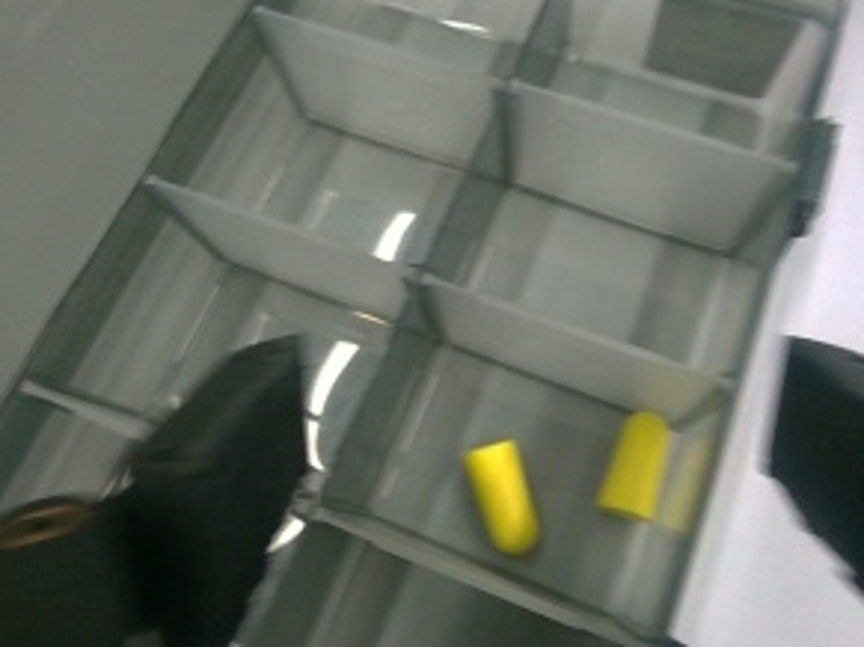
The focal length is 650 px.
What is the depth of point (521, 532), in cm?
14.3
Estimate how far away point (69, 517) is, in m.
0.06
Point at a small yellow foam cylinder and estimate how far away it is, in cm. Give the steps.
Position in the image: (494, 464)
Edges: (488, 445), (521, 553)
Size in the image = √((521 − 488)² + (553 − 445)²) = 113 px
Physical size ≈ 2.5 cm
Distance = focal length × physical size ÷ size in the image = 650 × 2.5 ÷ 113 = 14.4 cm
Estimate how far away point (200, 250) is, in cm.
17.2
